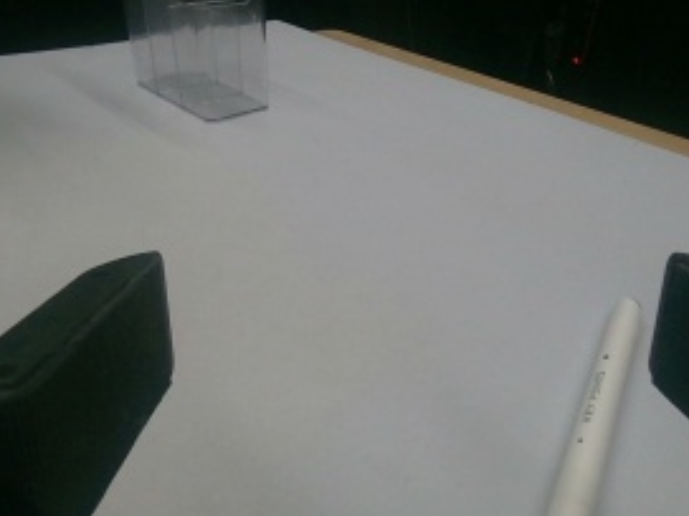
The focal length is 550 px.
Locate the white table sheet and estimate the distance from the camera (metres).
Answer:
(386, 228), 0.311 metres

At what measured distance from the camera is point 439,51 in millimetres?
1750

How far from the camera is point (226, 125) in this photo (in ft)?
1.409

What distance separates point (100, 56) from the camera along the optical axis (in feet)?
1.858

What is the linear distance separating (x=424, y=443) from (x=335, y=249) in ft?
0.411

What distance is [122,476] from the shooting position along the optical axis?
178mm

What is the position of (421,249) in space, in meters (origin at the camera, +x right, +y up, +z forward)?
(0.042, 0.005, 0.296)

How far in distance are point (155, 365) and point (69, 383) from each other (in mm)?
22

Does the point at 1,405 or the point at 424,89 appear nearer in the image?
the point at 1,405

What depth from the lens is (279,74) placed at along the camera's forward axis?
1.778 ft

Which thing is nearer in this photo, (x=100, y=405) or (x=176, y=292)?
(x=100, y=405)

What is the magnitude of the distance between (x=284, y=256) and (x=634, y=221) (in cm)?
21.1

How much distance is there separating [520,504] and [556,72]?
2097 millimetres

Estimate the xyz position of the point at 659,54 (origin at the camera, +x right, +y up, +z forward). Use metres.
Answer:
(1.029, 0.665, 1.751)

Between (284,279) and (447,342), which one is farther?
(284,279)

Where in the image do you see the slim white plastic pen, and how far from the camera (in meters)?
[586, 423], 0.191 meters

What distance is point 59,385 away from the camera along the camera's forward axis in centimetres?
6.1

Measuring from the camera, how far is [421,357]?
230 mm

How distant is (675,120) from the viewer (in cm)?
174.6
